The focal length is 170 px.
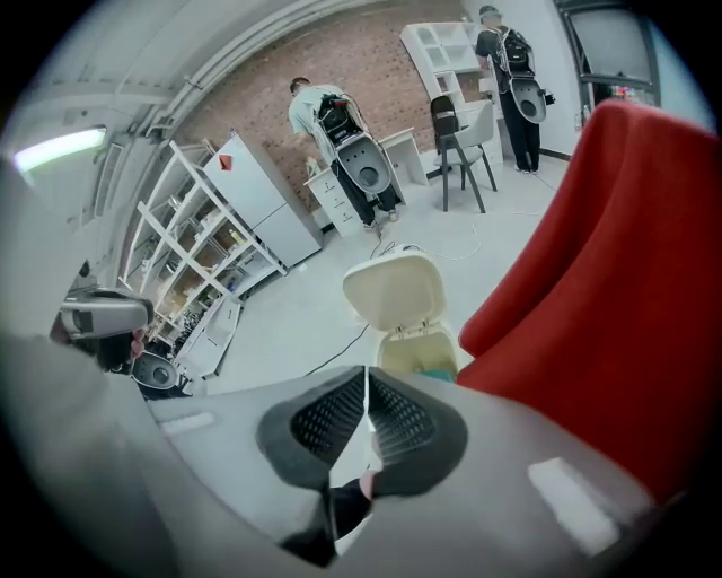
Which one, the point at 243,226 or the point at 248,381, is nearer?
the point at 248,381

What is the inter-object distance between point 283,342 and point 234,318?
3.885ft

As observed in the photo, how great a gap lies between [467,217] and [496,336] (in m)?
1.401

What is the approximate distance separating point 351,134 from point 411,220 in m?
0.902

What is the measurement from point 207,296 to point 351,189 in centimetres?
300.2

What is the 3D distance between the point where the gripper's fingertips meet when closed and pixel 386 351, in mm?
360

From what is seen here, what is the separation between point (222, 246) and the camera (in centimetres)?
214.3

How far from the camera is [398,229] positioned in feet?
4.986

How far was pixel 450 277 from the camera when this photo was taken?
93.6 centimetres

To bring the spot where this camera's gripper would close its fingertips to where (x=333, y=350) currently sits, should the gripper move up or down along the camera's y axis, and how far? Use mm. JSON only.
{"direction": "down", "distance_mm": 348}

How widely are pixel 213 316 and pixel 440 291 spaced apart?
7.765ft

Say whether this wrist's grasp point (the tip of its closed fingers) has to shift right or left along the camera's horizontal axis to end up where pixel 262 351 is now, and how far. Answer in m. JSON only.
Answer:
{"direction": "left", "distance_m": 0.875}

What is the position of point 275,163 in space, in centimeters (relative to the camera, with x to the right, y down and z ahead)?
(-108.3, -150.3, 169.6)

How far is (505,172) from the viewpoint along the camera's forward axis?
1374mm

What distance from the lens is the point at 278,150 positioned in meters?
1.612

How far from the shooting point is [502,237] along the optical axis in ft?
3.005

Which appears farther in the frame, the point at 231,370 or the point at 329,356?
the point at 231,370

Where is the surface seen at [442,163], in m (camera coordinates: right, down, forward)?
(0.586, -0.909, 1.042)

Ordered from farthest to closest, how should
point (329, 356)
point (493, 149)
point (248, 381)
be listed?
1. point (493, 149)
2. point (248, 381)
3. point (329, 356)

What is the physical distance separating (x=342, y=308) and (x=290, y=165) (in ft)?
6.191

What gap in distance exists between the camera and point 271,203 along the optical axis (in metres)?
1.516

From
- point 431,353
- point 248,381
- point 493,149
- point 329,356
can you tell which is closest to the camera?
point 431,353

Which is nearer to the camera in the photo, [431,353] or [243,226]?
[431,353]

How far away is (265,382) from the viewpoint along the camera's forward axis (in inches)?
41.81

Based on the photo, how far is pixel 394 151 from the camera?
173.1 centimetres

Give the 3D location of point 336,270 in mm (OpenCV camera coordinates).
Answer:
(-249, -137, 1543)

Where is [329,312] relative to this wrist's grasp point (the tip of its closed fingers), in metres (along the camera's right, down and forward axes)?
(-0.242, 0.144, 1.123)
